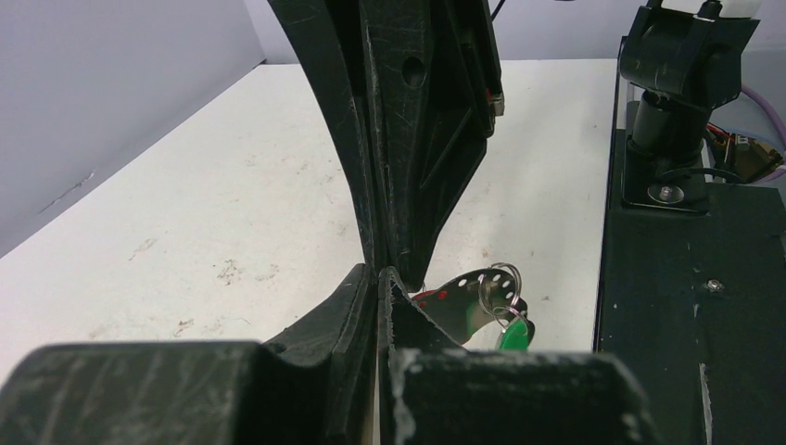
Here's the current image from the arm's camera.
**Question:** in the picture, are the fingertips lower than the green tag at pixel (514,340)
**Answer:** No

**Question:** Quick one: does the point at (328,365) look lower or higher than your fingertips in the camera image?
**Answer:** Lower

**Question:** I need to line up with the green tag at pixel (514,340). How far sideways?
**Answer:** 6.5 cm to the right

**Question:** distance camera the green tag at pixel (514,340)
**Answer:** Approximately 19.3 cm

